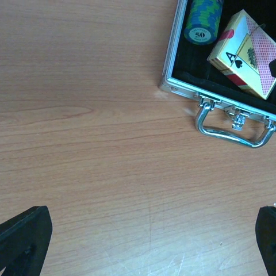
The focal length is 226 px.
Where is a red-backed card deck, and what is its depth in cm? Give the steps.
Position in the image: (246, 54)
Opposite edges: (230, 80), (268, 35)
Span in the image = sqrt((268 - 230)^2 + (80 - 35)^2) = 59 px
Physical span: about 7.1 cm
Depth = focal length * physical span / span in the image = 226 * 7.1 / 59 = 27.2 cm
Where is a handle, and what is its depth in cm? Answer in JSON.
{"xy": [252, 143], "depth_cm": 28.8}
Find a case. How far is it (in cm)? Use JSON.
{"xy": [168, 65], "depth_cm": 24.6}
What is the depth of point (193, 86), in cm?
24.8
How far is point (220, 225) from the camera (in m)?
0.274
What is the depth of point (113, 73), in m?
0.258
